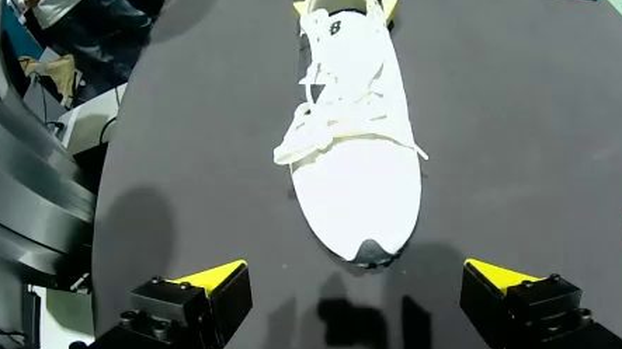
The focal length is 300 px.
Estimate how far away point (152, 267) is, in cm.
23.4
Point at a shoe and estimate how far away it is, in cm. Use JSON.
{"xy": [347, 149], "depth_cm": 20.7}
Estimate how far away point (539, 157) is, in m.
0.262
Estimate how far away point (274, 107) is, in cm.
31.1
